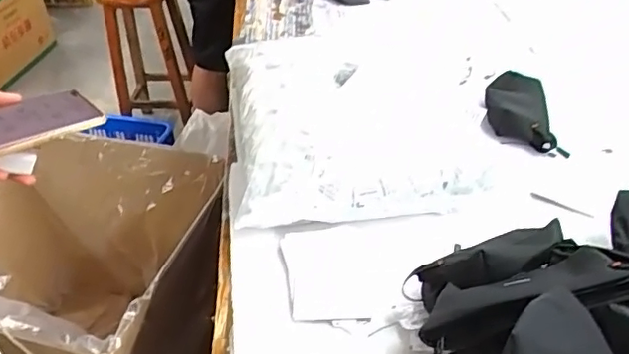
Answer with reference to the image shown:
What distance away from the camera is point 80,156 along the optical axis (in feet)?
4.234

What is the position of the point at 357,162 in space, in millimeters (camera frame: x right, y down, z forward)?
(58, -19, 777)

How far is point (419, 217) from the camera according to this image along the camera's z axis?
2.637ft

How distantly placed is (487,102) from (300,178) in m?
0.466

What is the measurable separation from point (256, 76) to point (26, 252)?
0.843m

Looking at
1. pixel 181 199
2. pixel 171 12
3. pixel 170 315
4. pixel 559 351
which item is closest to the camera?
pixel 559 351

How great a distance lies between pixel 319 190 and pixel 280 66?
11.84 inches

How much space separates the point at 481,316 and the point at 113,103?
250.2cm

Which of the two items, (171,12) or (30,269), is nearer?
(30,269)

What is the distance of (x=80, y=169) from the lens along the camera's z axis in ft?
4.269

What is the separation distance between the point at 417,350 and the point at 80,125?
1.431 feet

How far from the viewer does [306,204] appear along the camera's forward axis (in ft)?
2.530

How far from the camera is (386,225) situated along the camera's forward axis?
0.796 m

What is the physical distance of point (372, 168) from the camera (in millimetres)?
776

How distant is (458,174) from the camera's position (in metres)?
0.797

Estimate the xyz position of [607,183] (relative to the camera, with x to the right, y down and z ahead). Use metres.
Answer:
(0.457, 0.010, 0.907)

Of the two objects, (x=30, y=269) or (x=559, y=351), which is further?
(x=30, y=269)

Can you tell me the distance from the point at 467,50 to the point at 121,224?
34.50 inches

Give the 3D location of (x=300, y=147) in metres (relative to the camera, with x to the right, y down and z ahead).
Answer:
(-0.020, -0.040, 0.794)

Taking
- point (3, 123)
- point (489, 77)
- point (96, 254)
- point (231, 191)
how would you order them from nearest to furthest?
1. point (3, 123)
2. point (231, 191)
3. point (489, 77)
4. point (96, 254)

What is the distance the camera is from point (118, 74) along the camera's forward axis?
2.236m

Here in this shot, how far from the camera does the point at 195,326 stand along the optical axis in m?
1.003

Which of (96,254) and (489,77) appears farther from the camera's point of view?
(96,254)
